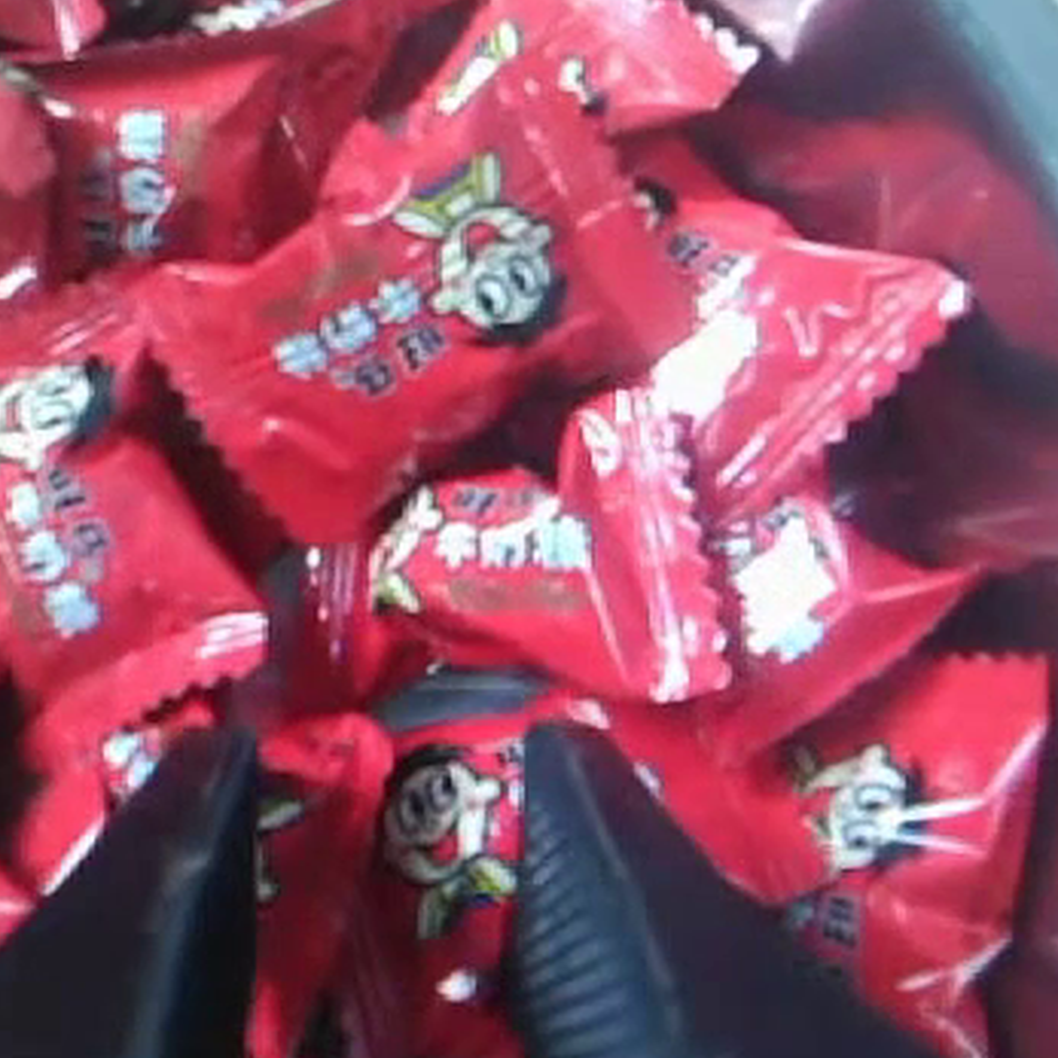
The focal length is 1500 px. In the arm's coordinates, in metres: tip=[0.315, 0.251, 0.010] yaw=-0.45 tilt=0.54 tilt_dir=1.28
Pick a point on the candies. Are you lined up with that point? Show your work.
Candies: at (434, 312)
Spot straight below the gripper: (392, 825)
Gap right in the image ≈ 0.003 m
Gap up in the image ≈ 0.042 m
Image right, in the arm's axes = (cos(yaw), sin(yaw)) = (cos(-0.45), sin(-0.45)) = (0.900, -0.435)
Image up, in the arm's axes = (-sin(yaw), cos(yaw)) = (0.435, 0.900)
Move = gap right × image right + gap up × image up = 0.003 × (0.900, -0.435) + 0.042 × (0.435, 0.900) = (0.021, 0.036) m
New position = tip + move = (0.315, 0.251) + (0.021, 0.036) = (0.336, 0.287) m
Distance to move = √(0.021² + 0.036²) = 0.042 m
Lined up (within 0.02 m)? 0.042 ≥ 0.02, so no
